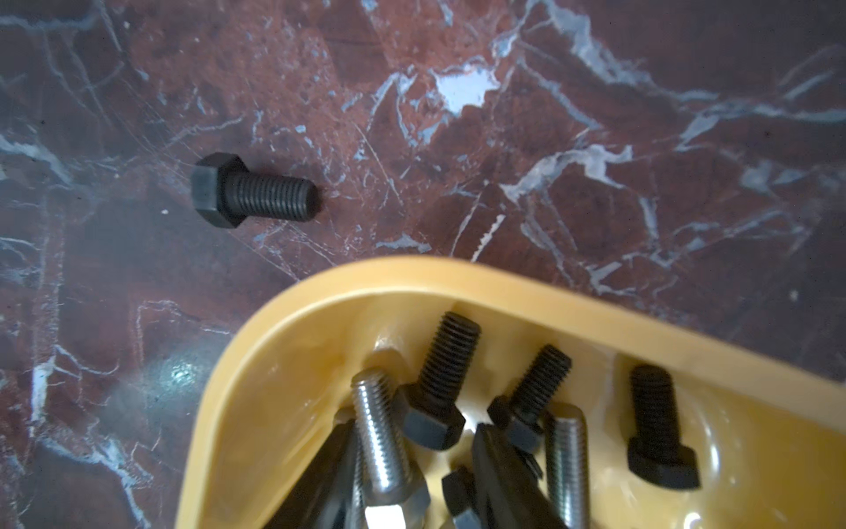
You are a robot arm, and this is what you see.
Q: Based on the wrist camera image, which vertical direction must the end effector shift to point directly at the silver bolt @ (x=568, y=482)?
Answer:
Down
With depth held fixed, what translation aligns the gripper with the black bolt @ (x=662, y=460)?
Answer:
Right: 78 millimeters, down: 4 millimeters
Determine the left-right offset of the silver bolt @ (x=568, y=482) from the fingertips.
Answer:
Right: 53 millimeters
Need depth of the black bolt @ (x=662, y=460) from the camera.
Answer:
~93 millimeters
